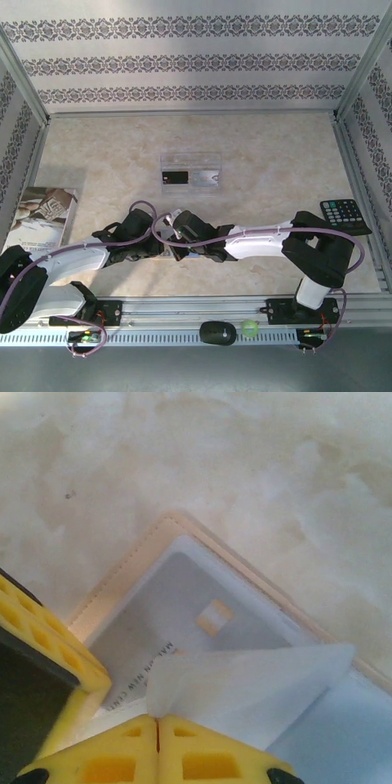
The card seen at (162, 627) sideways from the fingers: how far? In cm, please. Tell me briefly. 0.3 cm right, roughly.
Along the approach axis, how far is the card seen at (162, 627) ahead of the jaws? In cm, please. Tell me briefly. Around 4.7 cm to go.
